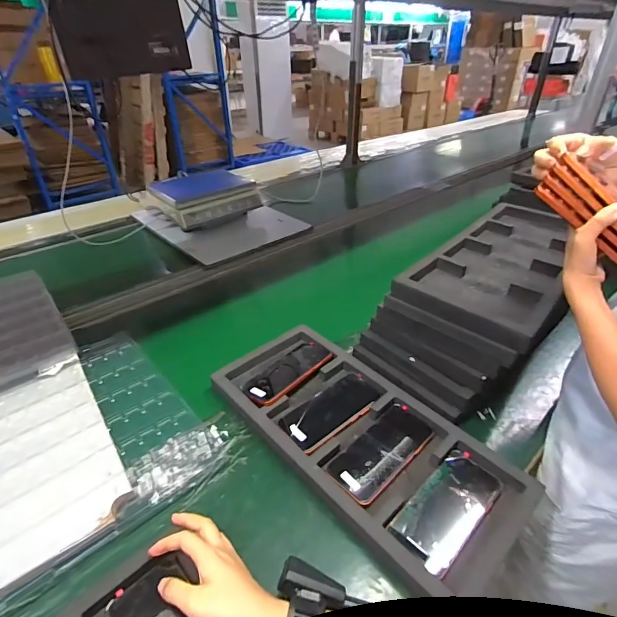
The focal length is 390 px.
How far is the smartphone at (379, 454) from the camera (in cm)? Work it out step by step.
Opposite edges: (417, 416), (345, 490)
Physical size parallel to the image plane ≈ 15.4 cm
Size in pixels = √((417 - 345)² + (490 - 416)²) = 103 px
Distance from the camera = focal length × physical size / size in pixels = 390 × 15.4 / 103 = 58.3 cm
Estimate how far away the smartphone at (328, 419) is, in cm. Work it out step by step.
Opposite edges: (291, 439), (369, 383)
Physical size parallel to the image plane ≈ 15.7 cm
Size in pixels = √((369 - 291)² + (439 - 383)²) = 96 px
Distance from the camera = focal length × physical size / size in pixels = 390 × 15.7 / 96 = 63.8 cm
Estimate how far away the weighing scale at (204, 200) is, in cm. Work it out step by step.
Opposite edges: (158, 208), (256, 183)
Physical size parallel to the image plane ≈ 34.8 cm
Size in pixels = √((256 - 158)² + (208 - 183)²) = 101 px
Distance from the camera = focal length × physical size / size in pixels = 390 × 34.8 / 101 = 134.4 cm
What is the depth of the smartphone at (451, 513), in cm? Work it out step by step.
Opposite edges: (485, 470), (413, 553)
Physical size parallel to the image plane ≈ 14.3 cm
Size in pixels = √((485 - 413)² + (553 - 470)²) = 110 px
Distance from the camera = focal length × physical size / size in pixels = 390 × 14.3 / 110 = 50.7 cm
